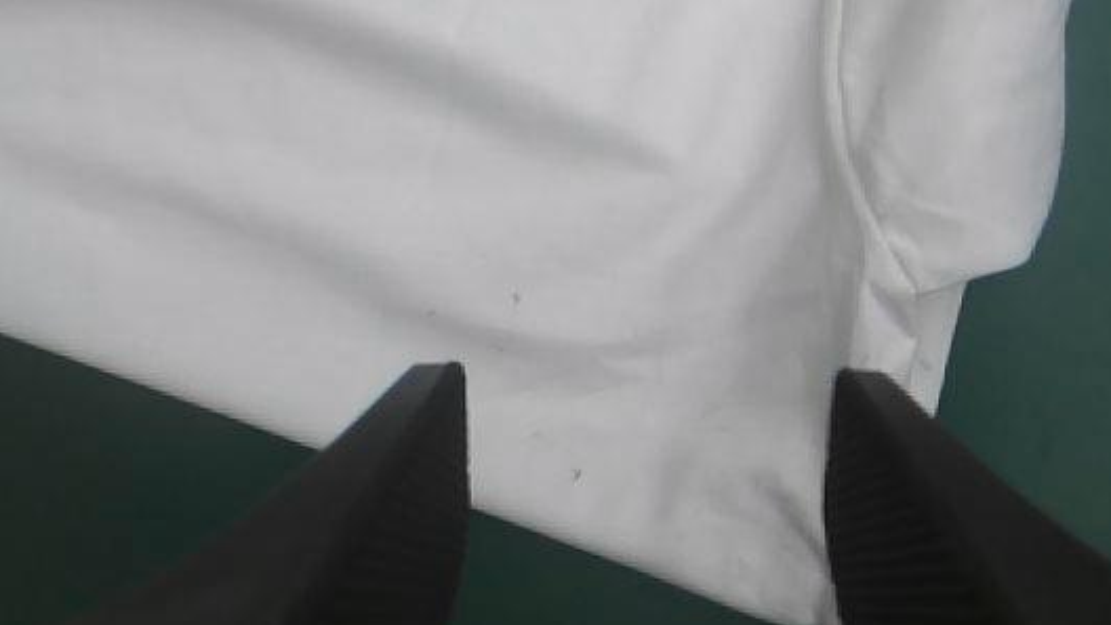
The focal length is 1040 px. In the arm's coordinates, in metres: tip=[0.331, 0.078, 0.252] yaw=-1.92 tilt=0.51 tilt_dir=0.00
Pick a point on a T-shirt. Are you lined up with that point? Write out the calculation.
T-shirt: pixel (592, 57)
Where the gripper would land: (751, 356)
Error right in the image ≈ -0.045 m
Error up in the image ≈ 0.084 m
Image right, in the arm's axes = (cos(yaw), sin(yaw)) = (cos(-1.92), sin(-1.92)) = (-0.342, -0.940)
Image up, in the arm's axes = (-sin(yaw), cos(yaw)) = (0.940, -0.342)
Move = error right × image right + error up × image up = -0.045 × (-0.342, -0.940) + 0.084 × (0.940, -0.342) = (0.094, 0.014) m
New position = tip + move = (0.331, 0.078) + (0.094, 0.014) = (0.425, 0.092) m
Length of the move = √(0.094² + 0.014²) = 0.095 m
Lined up (within 0.02 m)? 0.095 ≥ 0.02, so no
